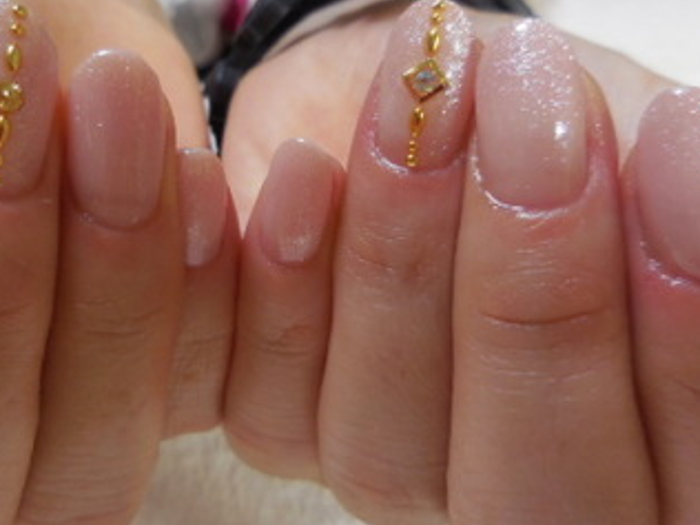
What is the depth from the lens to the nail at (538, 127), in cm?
8.7
